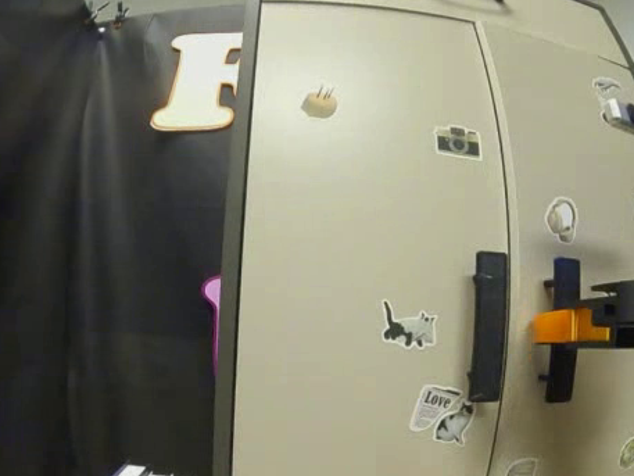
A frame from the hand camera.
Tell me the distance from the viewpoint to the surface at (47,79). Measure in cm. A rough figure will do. 71 centimeters
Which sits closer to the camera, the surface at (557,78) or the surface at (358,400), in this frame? the surface at (358,400)
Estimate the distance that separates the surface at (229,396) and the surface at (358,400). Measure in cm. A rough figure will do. 11 centimeters
